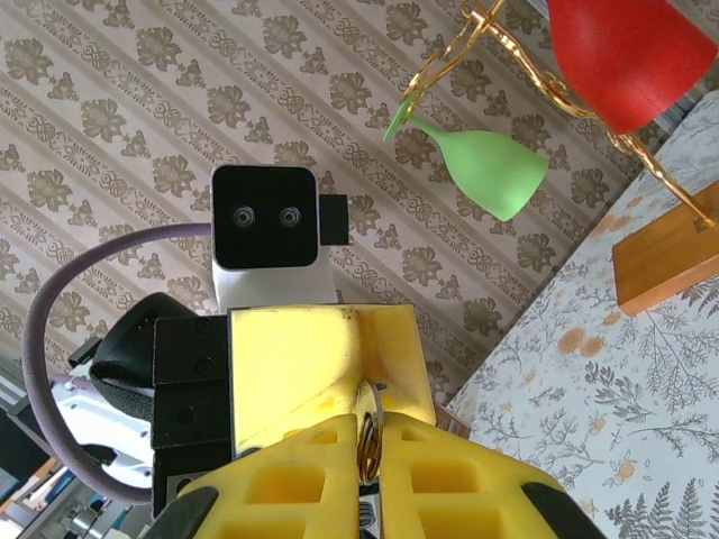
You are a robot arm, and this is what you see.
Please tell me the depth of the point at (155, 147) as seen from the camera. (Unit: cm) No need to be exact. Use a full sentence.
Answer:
Along the camera's viewing axis, the point at (155, 147) is 70 cm out.
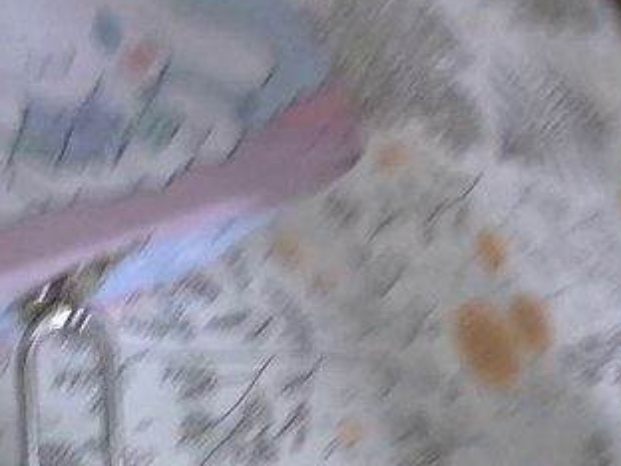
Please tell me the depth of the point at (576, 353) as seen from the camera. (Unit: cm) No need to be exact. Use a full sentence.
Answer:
Along the camera's viewing axis, the point at (576, 353) is 38 cm out.
